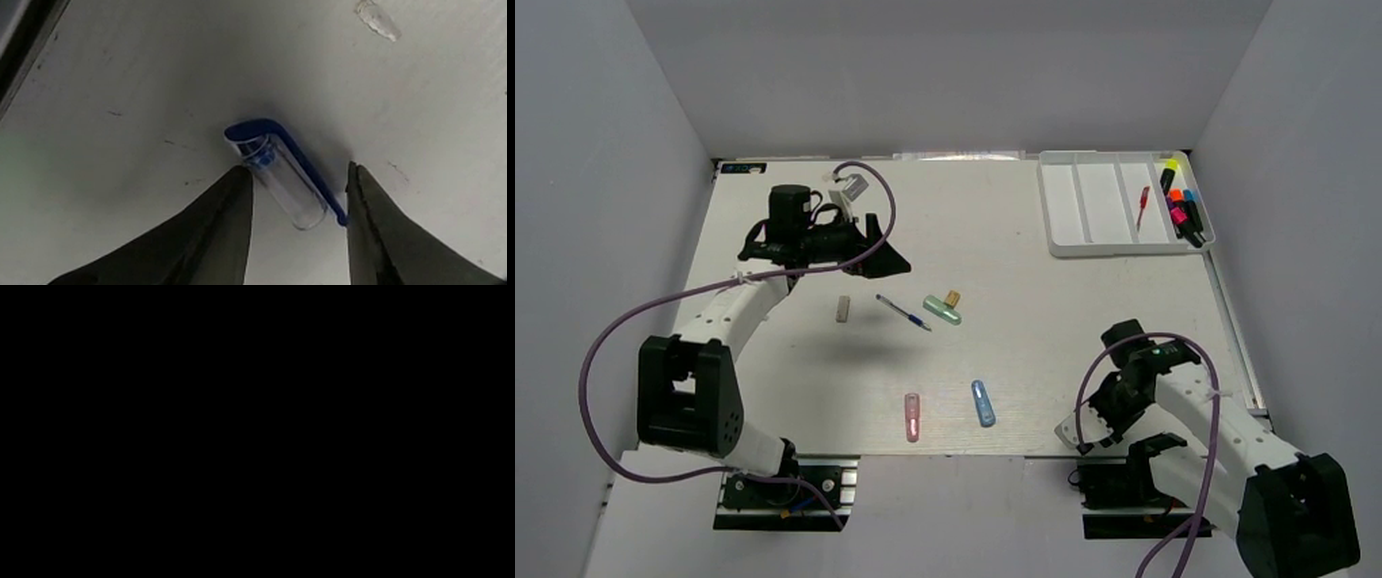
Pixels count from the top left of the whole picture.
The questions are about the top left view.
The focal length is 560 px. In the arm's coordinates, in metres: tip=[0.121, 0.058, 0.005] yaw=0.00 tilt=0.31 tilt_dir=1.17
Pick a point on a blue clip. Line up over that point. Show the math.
Blue clip: at (290, 175)
Where the gripper would land: (298, 171)
Error right in the picture ≈ -0.002 m
Error up in the picture ≈ 0.001 m
Picture right, in the arm's axes = (cos(yaw), sin(yaw)) = (cos(0.00), sin(0.00)) = (1.000, 0.000)
Picture up, in the arm's axes = (-sin(yaw), cos(yaw)) = (0.000, 1.000)
Move = error right · picture right + error up · picture up = -0.002 · (1.000, 0.000) + 0.001 · (0.000, 1.000) = (-0.002, 0.001) m
Goal = tip + move = (0.121, 0.058) + (-0.002, 0.001) = (0.119, 0.059) m
Distance to move = √((-0.002)² + 0.001²) = 0.002 m
Lined up to begin with (within 0.02 m)? 0.002 < 0.02, so yes
